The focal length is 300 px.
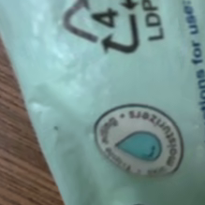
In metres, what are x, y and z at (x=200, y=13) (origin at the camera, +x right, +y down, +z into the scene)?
(0.019, -0.018, 0.058)

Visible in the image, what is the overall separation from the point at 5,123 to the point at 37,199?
2.8 centimetres

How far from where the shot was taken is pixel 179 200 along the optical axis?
63 mm

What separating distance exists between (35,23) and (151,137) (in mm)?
33

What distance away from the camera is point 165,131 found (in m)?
0.060

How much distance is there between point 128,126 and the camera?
0.200ft

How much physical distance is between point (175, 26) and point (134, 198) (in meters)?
0.037

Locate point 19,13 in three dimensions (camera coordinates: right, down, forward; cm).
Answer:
(-1.6, -1.8, 6.9)

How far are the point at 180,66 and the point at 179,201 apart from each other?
29 millimetres

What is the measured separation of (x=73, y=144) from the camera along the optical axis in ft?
0.218

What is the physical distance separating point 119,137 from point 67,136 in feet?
0.037

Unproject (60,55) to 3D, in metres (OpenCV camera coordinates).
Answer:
(-0.008, -0.009, 0.064)

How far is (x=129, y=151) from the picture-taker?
6.2 centimetres

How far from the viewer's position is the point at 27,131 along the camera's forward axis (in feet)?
0.344

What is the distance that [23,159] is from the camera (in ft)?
0.352

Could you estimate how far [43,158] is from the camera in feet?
0.347

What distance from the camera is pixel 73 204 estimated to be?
0.070m
